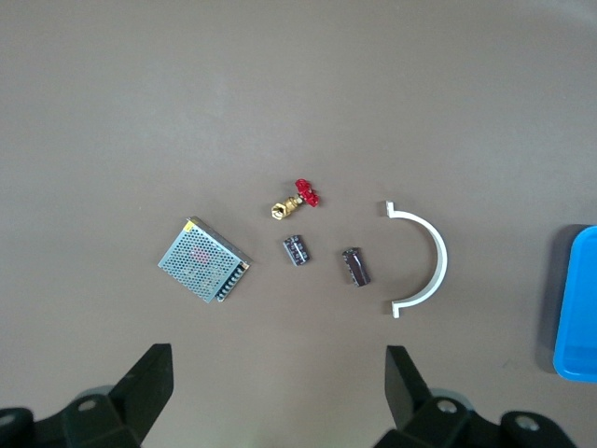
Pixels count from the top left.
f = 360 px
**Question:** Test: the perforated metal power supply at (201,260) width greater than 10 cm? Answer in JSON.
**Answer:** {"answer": true}

